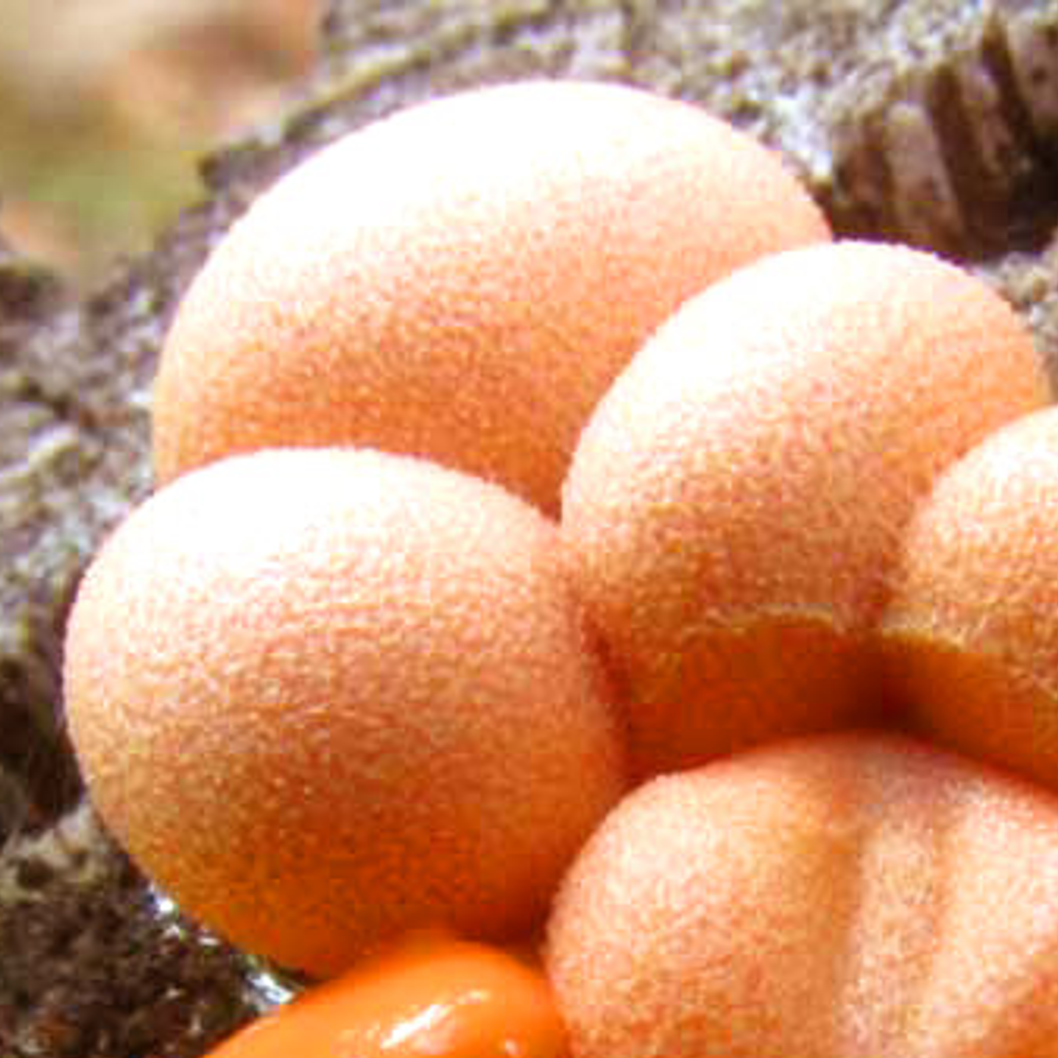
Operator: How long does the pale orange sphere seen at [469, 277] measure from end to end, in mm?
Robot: ~13 millimeters.
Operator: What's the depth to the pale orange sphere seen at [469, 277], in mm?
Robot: ~56 millimeters.
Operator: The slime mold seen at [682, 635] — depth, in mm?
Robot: ~53 millimeters.
